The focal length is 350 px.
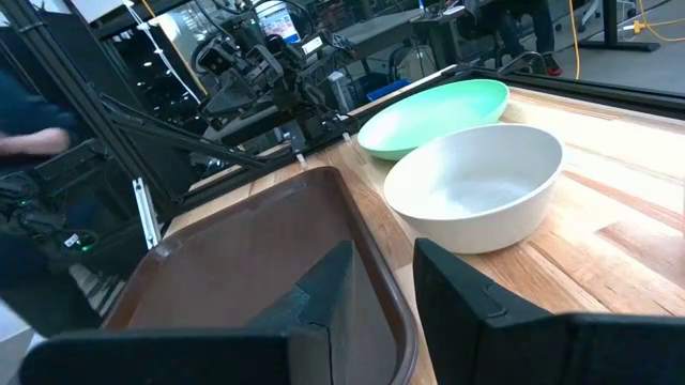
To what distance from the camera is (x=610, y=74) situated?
249.6 cm

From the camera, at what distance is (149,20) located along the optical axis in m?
3.592

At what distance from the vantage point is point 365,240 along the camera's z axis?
1.249ft

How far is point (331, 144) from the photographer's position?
0.752 m

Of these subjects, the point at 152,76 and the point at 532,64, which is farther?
the point at 152,76

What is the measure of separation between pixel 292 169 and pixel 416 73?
118.48 inches

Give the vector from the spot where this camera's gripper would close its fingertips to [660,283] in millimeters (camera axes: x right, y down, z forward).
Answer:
(202, 44, 125)

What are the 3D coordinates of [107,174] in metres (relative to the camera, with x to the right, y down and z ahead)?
(-0.530, -0.041, 0.749)

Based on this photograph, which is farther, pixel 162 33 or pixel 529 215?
pixel 162 33

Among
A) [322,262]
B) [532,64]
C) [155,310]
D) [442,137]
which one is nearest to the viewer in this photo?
[322,262]

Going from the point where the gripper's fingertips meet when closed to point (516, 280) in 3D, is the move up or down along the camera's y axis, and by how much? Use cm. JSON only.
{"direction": "down", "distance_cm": 5.3}

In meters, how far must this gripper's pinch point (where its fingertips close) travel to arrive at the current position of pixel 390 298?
0.204

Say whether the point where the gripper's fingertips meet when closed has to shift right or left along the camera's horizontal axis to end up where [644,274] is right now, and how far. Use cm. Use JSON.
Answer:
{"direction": "right", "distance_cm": 20.0}

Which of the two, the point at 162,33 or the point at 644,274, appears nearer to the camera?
the point at 644,274

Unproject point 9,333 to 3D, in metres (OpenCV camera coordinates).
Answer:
(-2.443, 1.001, 2.458)

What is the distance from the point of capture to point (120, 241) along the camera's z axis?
2.570 feet

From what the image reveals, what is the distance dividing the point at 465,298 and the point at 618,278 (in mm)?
255

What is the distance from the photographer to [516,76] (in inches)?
25.08

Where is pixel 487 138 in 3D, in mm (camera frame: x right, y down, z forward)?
(156, -62, 391)

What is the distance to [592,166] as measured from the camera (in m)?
0.364

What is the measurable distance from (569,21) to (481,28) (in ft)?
3.896

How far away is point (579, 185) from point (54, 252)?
3.173 feet

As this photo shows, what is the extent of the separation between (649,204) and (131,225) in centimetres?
89.9

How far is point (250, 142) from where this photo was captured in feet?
3.692

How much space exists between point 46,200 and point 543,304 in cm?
90.0

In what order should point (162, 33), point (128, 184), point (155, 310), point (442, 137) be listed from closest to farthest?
point (442, 137) → point (155, 310) → point (128, 184) → point (162, 33)

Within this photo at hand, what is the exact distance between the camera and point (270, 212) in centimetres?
57.5
